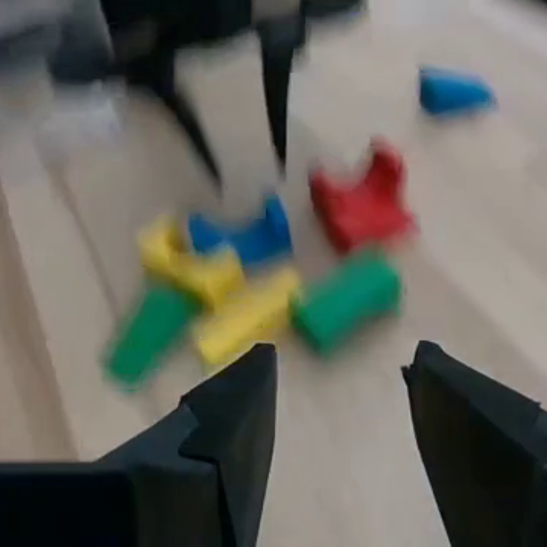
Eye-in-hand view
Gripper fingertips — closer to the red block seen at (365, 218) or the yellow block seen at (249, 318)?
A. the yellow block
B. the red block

A

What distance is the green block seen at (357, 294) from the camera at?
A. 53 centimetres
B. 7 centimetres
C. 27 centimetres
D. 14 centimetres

C

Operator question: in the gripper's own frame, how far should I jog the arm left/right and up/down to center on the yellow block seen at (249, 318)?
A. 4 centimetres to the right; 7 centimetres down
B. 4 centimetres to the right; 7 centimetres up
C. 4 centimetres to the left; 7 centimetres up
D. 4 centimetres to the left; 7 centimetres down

D

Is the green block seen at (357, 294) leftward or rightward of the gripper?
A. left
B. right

B

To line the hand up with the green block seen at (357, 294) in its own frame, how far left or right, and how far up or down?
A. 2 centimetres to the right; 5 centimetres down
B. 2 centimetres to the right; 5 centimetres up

A

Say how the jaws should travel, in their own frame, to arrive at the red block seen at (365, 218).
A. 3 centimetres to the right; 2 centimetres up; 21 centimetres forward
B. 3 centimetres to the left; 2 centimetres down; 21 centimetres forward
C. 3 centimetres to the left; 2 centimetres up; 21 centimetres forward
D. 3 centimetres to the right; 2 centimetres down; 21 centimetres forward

D

